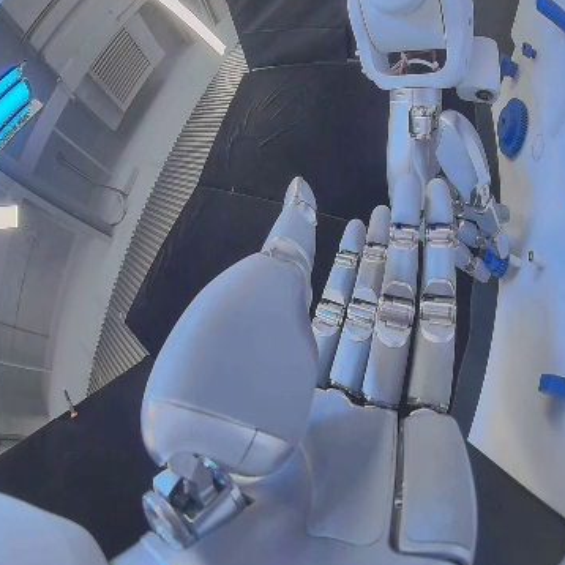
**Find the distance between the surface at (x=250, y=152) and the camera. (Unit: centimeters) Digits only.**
97.7

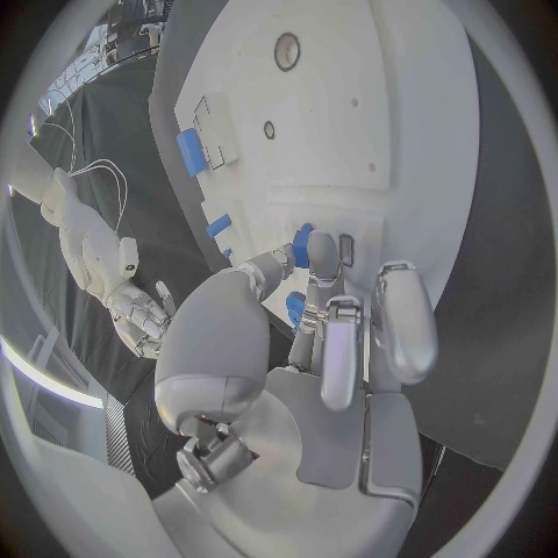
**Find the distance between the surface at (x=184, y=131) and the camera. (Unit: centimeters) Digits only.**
17.1

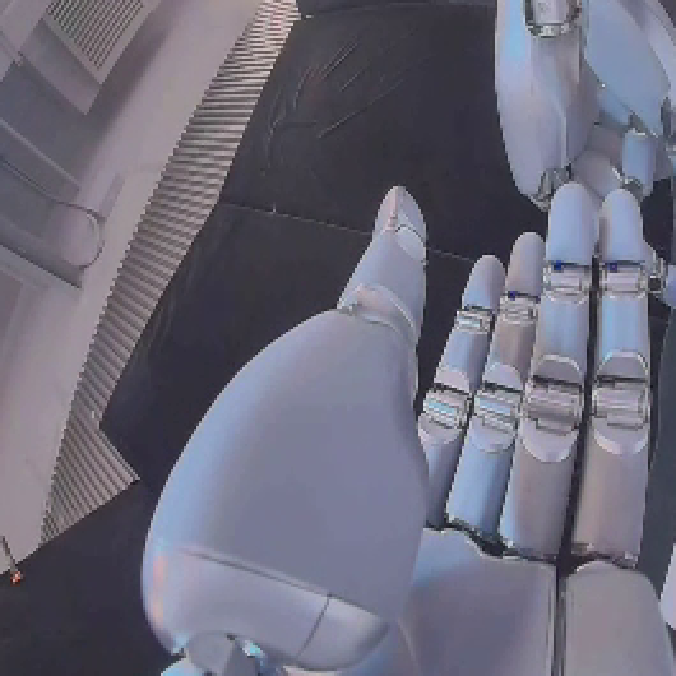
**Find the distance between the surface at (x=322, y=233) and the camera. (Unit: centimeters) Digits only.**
90.9

